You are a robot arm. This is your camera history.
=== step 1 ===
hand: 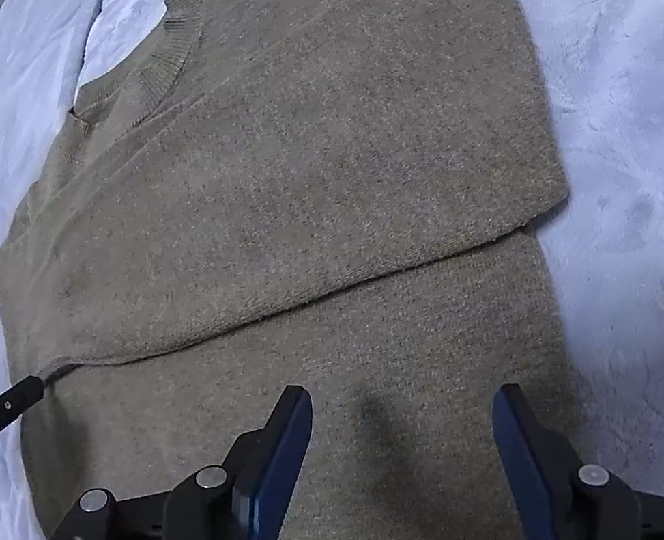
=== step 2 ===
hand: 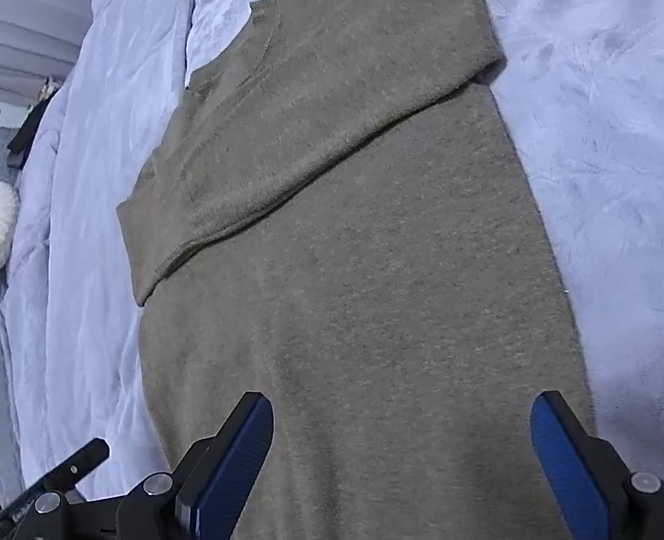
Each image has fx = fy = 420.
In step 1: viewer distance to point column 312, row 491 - 6.3 inches.
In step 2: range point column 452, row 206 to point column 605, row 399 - 5.2 inches.
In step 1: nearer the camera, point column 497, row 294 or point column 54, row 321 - Point column 497, row 294.
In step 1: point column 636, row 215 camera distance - 4.8 inches.
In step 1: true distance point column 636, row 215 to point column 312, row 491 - 6.6 inches.
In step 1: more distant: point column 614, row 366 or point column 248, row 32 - Point column 248, row 32.
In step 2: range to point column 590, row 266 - 6.8 inches.
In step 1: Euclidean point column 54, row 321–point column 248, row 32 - 9.1 inches.
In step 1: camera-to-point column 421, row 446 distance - 5.7 inches.
